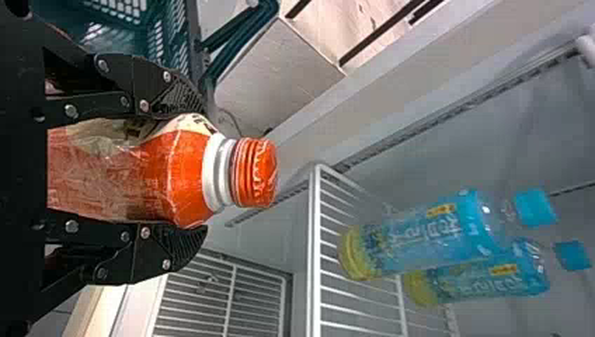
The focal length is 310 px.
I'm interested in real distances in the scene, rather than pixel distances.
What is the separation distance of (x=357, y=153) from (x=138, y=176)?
0.30 m

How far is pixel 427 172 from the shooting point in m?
0.43

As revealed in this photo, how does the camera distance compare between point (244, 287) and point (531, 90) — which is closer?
point (531, 90)

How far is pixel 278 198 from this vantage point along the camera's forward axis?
0.51m

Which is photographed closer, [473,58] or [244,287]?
[473,58]

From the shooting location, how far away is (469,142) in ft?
1.23

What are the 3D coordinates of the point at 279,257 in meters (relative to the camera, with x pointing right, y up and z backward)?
(-0.056, -0.227, -0.765)

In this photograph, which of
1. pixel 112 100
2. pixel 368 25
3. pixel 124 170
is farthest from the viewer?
pixel 368 25

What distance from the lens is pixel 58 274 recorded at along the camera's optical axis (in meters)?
0.10

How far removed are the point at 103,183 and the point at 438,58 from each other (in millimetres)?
279

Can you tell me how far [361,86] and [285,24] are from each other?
33.59 inches

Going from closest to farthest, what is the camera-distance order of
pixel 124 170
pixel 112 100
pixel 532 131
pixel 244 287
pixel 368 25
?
pixel 112 100 < pixel 124 170 < pixel 532 131 < pixel 244 287 < pixel 368 25

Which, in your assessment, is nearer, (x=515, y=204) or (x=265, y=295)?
(x=515, y=204)

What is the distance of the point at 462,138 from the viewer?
0.37m

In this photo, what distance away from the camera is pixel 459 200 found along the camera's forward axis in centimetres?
27.8

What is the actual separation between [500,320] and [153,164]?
570 mm

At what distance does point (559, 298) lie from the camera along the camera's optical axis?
442mm

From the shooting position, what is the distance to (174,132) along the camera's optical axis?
13.4cm

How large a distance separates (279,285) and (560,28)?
31.05 inches

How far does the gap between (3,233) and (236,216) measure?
50.9 cm

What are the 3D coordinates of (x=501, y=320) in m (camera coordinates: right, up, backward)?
(0.316, -0.244, -0.478)

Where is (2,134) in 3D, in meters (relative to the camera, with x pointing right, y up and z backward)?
(-0.073, 0.008, -0.074)

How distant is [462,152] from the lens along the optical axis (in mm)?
391
